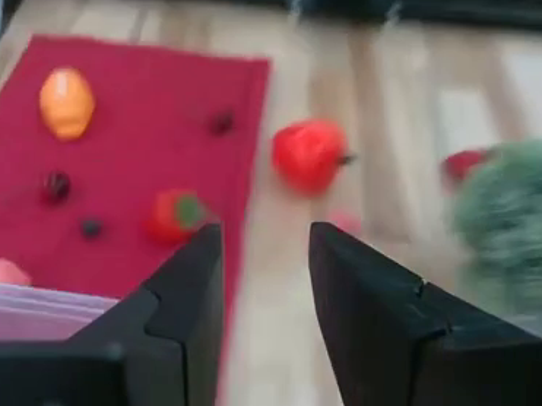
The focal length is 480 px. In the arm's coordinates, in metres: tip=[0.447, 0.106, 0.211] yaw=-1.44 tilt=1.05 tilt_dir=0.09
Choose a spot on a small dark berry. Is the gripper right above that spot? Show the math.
Small dark berry: at (92, 227)
Spot straight below the gripper: below the image
Error right in the image ≈ -0.091 m
Error up in the image ≈ 0.128 m
Image right, in the arm's axes = (cos(yaw), sin(yaw)) = (cos(-1.44), sin(-1.44)) = (0.130, -0.991)
Image up, in the arm's axes = (-sin(yaw), cos(yaw)) = (0.991, 0.130)
Move = error right × image right + error up × image up = -0.091 × (0.130, -0.991) + 0.128 × (0.991, 0.130) = (0.115, 0.107) m
Target = tip + move = (0.447, 0.106) + (0.115, 0.107) = (0.562, 0.213) m
Length of the move = √(0.115² + 0.107²) = 0.157 m
Lined up (within 0.02 m)? 0.157 ≥ 0.02, so no
